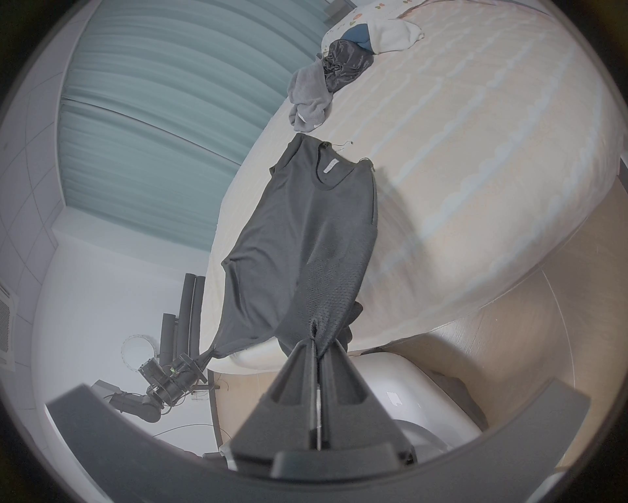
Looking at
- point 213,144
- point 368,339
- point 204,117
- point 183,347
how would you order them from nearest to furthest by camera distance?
point 368,339 → point 204,117 → point 213,144 → point 183,347

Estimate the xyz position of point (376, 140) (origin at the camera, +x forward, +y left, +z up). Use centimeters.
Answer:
(22.9, -10.1, 17.7)

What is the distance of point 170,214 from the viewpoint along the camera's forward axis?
177.1cm

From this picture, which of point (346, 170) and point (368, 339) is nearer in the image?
point (368, 339)

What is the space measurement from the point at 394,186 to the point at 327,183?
114 millimetres

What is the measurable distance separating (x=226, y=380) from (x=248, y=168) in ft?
6.893

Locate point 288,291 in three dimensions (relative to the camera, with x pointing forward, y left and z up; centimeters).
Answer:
(28.3, 4.2, -6.8)

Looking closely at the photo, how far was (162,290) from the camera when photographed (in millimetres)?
1984

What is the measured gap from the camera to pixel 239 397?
120.2 cm

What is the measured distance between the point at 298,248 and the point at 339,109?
365 mm

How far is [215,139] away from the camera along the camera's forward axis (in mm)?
1273

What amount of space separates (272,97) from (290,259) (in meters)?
1.576

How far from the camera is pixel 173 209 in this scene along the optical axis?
172.2cm

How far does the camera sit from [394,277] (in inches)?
6.66

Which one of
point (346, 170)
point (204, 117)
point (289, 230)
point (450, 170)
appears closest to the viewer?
point (450, 170)

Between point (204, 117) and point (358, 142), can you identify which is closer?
point (358, 142)

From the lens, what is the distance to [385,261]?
7.08 inches

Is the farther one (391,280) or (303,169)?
(303,169)

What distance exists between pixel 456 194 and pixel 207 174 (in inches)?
79.94

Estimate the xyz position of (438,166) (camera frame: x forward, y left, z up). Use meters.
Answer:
(0.150, -0.140, 0.095)

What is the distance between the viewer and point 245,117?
118.8 centimetres

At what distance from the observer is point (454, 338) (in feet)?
1.208

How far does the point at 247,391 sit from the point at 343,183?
168.6cm
